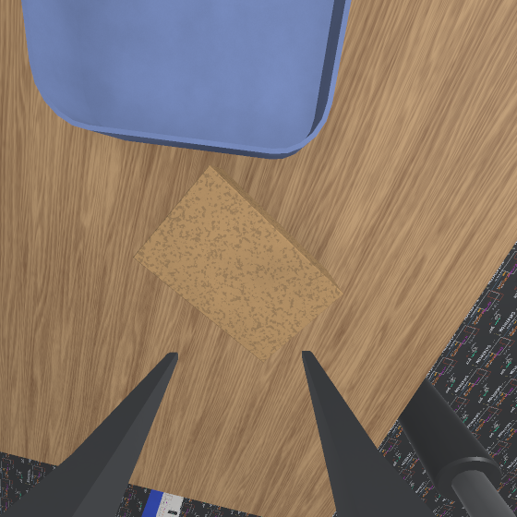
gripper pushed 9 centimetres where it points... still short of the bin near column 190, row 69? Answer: Yes
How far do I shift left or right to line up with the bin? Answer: It comes to 5.1 centimetres to the left.
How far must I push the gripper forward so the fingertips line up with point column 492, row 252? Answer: 15.3 centimetres in the pointing direction.
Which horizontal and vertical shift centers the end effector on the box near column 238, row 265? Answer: 0.8 centimetres to the left and 1.8 centimetres up in the gripper's own frame.
